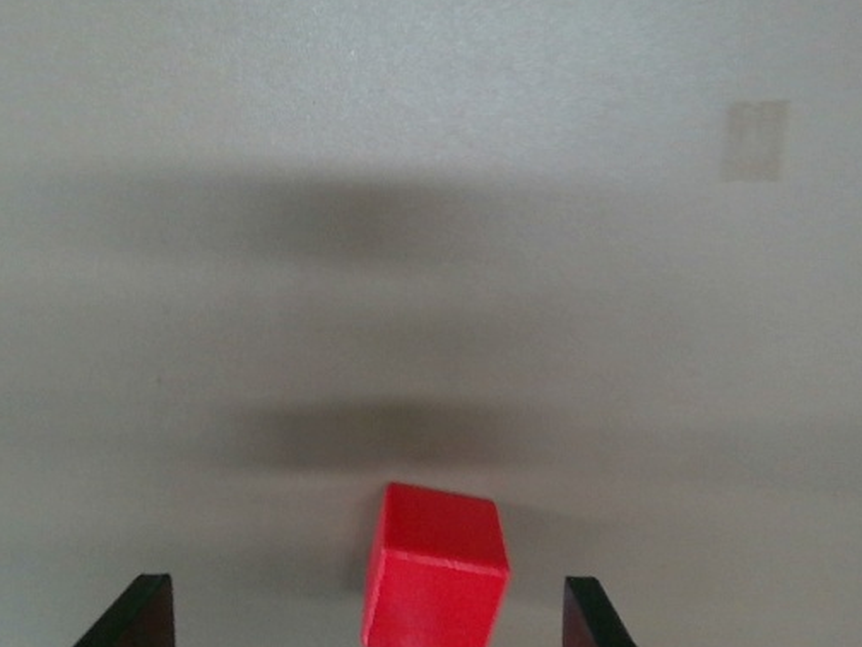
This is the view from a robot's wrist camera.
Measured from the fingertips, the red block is 9 cm away.
